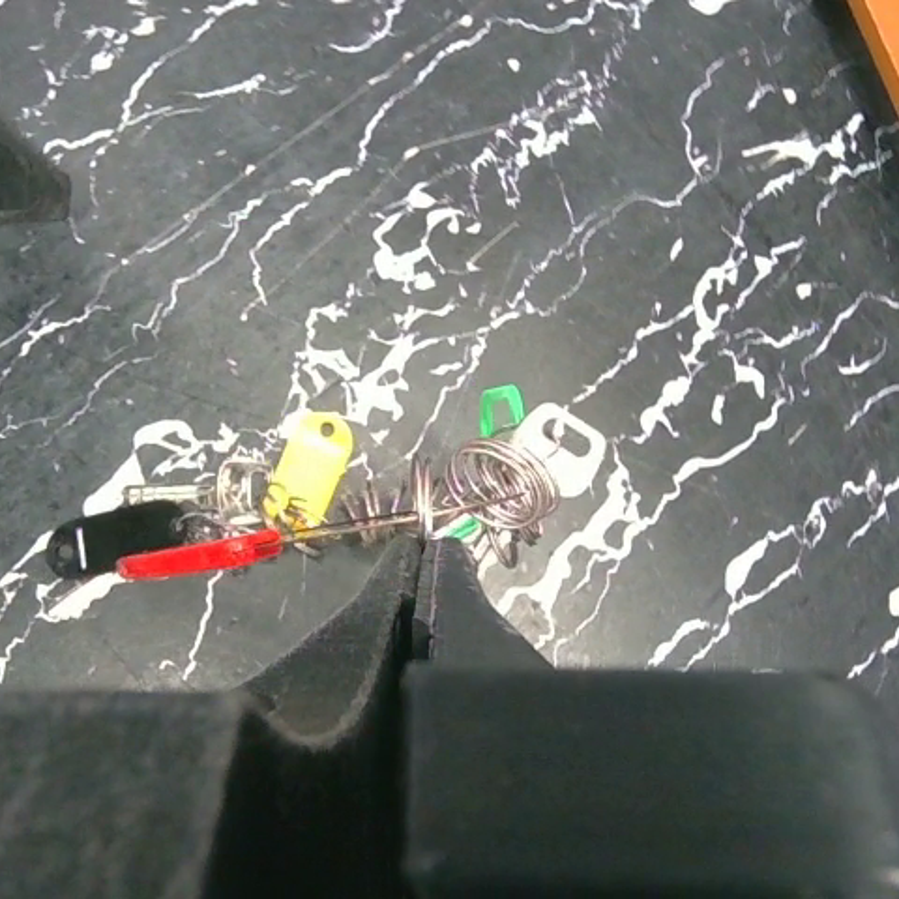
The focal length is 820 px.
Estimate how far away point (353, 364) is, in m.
0.31
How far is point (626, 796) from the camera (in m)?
0.03
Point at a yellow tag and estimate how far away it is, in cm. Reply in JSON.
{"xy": [308, 476], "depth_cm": 28.6}
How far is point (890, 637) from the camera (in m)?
0.33
